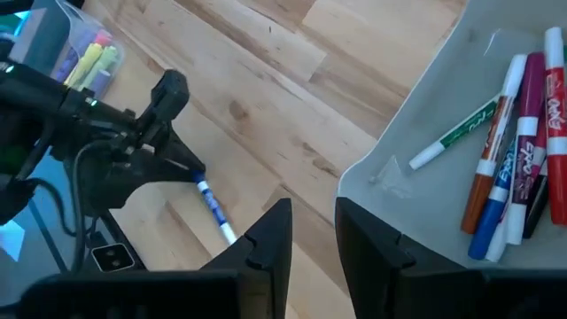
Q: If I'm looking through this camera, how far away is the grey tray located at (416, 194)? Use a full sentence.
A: The distance from the camera to the grey tray located at (416, 194) is 24.6 cm.
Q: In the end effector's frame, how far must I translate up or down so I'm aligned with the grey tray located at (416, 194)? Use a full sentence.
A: The gripper's vertical error to the grey tray located at (416, 194), expressed in its own frame, is 5.8 cm down.
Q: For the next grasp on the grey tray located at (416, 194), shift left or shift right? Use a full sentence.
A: Measured against the claw, the grey tray located at (416, 194) lies right.
